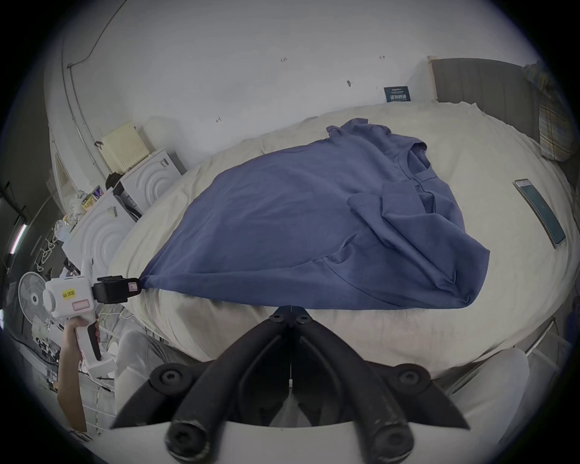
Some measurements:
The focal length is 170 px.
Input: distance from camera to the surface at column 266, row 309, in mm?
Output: Approximately 184 mm.
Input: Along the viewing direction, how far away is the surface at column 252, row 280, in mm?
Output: 198 mm or so.
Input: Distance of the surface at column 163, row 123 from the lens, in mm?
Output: Maybe 1105 mm.
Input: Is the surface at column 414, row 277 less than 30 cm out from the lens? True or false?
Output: true
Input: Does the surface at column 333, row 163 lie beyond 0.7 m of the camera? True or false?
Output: false
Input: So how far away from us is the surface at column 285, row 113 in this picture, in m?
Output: It's roughly 0.997 m from the lens.
